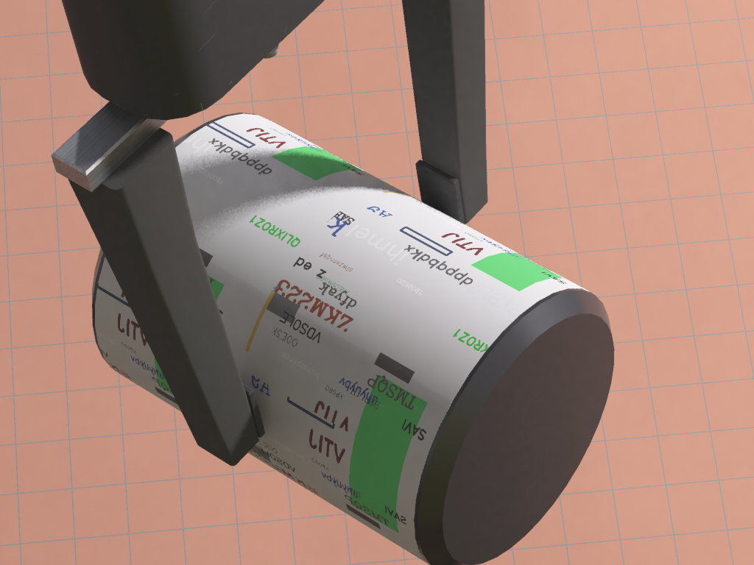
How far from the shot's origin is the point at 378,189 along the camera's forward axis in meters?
0.640

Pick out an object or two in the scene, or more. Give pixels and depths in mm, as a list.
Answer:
- can (382, 343): 605 mm

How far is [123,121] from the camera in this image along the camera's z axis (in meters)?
0.533

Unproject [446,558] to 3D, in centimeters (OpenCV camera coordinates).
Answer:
(1.6, 6.4, 61.9)

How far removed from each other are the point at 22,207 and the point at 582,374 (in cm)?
40.9

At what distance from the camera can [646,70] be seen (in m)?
1.024

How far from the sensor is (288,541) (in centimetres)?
93.6

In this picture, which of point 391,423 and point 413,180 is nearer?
point 391,423

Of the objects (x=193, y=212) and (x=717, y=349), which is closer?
(x=193, y=212)

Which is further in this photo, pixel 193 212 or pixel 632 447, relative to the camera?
pixel 632 447

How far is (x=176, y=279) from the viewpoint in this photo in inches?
22.18

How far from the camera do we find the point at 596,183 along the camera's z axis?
1.001 meters

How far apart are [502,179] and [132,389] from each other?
0.160 metres

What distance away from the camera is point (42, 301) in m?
0.977

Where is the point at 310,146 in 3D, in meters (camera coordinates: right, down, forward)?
(-0.016, -0.033, 0.656)

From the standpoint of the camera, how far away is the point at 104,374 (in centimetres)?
96.4

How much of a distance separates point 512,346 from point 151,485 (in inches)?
14.48
